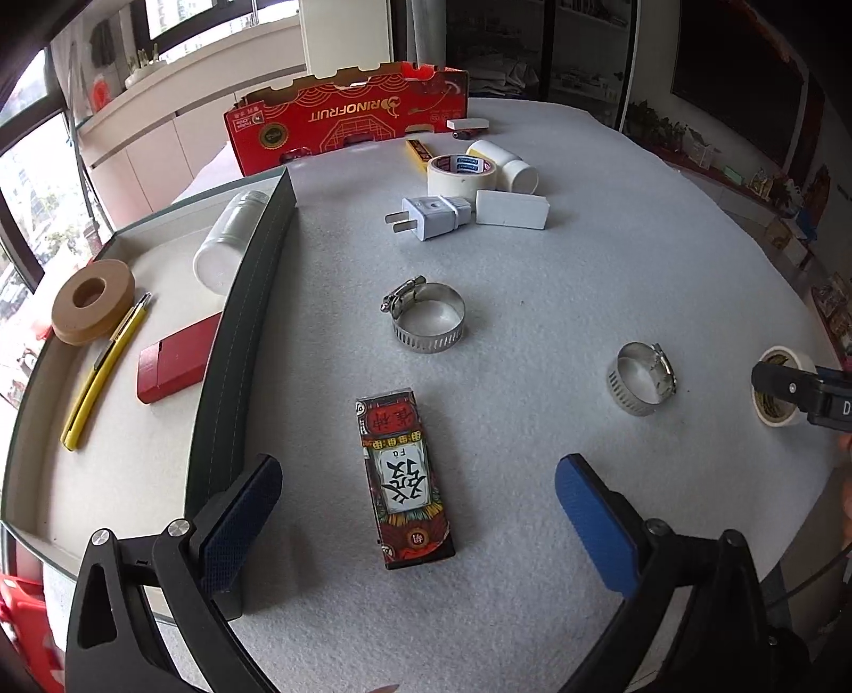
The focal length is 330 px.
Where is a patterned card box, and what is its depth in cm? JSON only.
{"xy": [407, 480], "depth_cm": 10.9}
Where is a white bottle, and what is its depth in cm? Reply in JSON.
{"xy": [229, 240], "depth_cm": 14.7}
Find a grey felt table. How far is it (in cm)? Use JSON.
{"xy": [532, 277], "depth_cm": 18.0}
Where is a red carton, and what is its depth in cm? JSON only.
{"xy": [346, 117], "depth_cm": 29.1}
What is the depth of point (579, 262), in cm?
18.8
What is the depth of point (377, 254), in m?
0.194
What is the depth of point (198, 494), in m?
0.084
